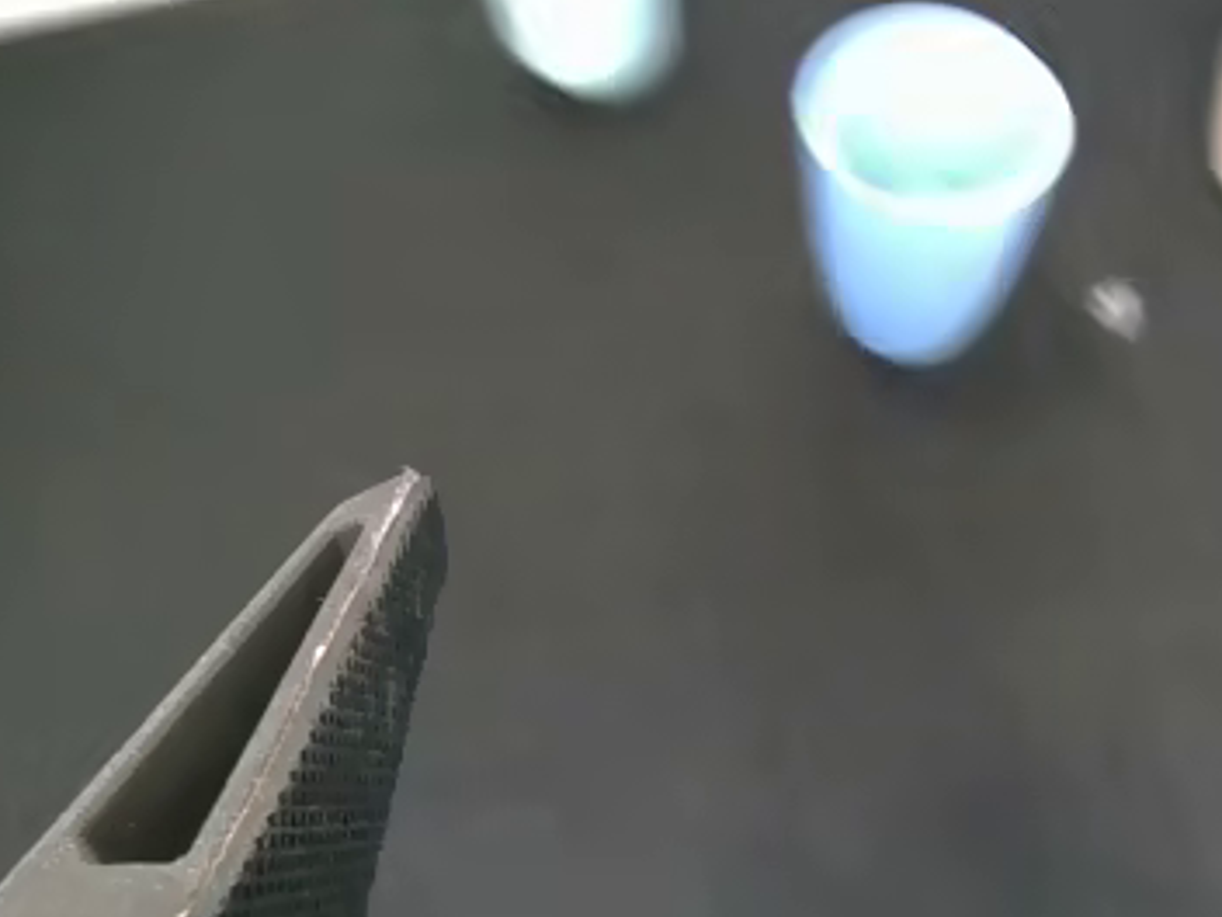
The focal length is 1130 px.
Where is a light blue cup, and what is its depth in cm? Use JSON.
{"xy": [925, 98], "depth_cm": 35.4}
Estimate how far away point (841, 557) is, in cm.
39.3
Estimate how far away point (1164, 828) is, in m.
0.362
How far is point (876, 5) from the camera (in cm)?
47.1
